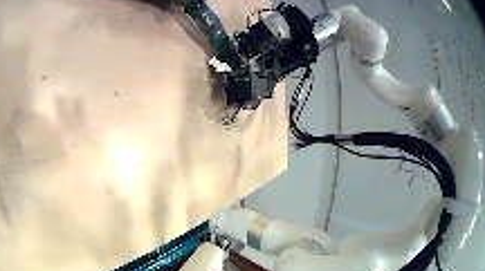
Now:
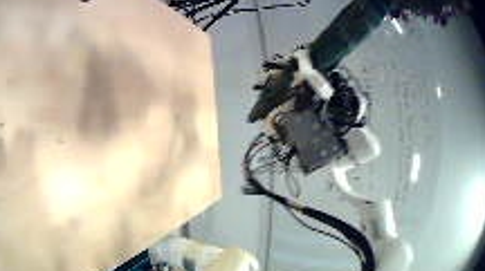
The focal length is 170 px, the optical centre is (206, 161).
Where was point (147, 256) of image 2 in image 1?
[207, 227]
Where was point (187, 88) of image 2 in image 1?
hidden
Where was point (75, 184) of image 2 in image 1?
[133, 143]
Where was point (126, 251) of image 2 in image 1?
[187, 221]
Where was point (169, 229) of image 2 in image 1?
[233, 199]
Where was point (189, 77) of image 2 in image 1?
hidden
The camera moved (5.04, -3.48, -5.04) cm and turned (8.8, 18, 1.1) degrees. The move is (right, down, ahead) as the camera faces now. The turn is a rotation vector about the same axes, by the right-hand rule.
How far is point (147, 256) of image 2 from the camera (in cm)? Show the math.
In image 1: (207, 227)
Lens distortion: too large to triangulate
Depth by eye ~ 49.1 cm
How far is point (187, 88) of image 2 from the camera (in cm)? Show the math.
In image 1: hidden, so can't triangulate
Depth by eye ~ 58.7 cm
